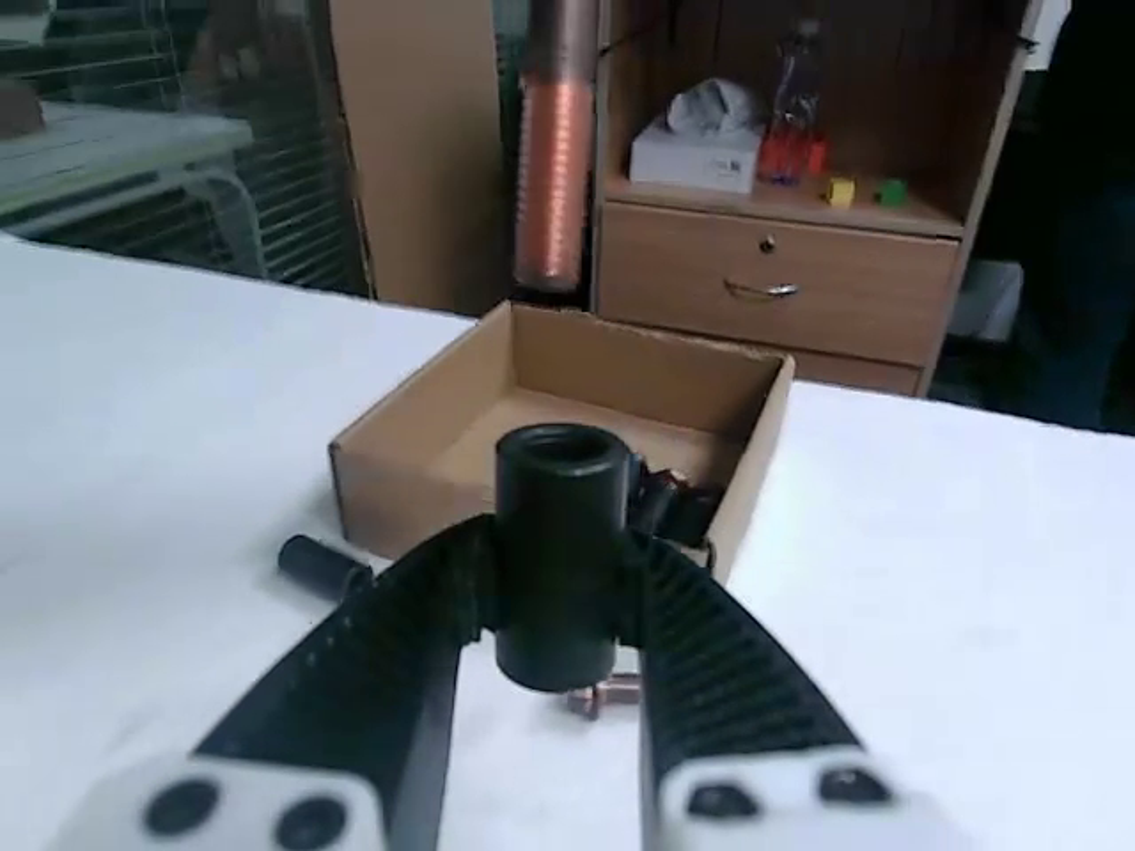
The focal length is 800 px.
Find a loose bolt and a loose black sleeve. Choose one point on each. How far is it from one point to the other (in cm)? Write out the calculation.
Loose bolt: pixel (603, 701), depth ≈ 26.3 cm
Loose black sleeve: pixel (323, 564), depth ≈ 29.4 cm
Offset across the image ≈ 10.9 cm
Depth offset = 29.4 - 26.3 = 3.1 cm
Distance = √(offset across the image² + depth offset²) = √(10.9² + 3.1²) = 11.3 cm
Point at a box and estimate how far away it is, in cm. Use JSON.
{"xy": [410, 445], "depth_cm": 36.7}
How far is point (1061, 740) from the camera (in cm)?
26.0
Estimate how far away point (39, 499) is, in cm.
33.4
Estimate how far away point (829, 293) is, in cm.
125.5
